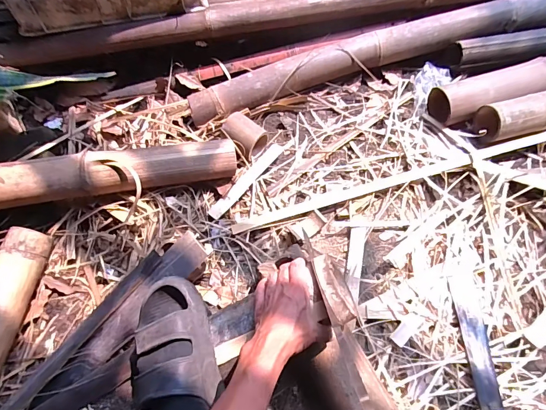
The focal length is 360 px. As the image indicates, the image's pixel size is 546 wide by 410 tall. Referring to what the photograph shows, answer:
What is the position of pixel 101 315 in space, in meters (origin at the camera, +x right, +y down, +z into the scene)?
(-0.266, 0.171, 0.553)

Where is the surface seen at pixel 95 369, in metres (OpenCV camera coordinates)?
(-0.267, 0.248, 0.537)

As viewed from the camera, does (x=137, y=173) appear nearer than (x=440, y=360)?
No

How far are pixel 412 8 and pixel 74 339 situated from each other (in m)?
0.943

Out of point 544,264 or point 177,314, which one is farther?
point 544,264

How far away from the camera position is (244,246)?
0.649m

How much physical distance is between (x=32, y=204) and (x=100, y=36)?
394 millimetres

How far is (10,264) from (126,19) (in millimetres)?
539

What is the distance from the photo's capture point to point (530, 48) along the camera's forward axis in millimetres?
788

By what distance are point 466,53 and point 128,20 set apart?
74.3cm

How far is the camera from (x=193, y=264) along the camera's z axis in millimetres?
569

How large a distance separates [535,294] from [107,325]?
694 mm

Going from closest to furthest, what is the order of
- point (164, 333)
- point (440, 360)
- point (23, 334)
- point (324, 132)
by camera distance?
point (164, 333) < point (440, 360) < point (23, 334) < point (324, 132)

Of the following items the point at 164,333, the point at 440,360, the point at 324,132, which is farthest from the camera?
the point at 324,132

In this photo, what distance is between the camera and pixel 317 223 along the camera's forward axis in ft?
2.148

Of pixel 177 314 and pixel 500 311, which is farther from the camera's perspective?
pixel 500 311

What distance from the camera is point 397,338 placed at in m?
0.553

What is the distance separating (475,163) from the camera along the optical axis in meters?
0.677

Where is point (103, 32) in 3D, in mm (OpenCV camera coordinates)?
(-367, -373, 772)

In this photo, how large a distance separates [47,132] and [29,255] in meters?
0.305

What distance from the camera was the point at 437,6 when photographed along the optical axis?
32.31 inches

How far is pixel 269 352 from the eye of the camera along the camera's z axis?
0.367 m

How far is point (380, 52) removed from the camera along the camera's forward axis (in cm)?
78.7
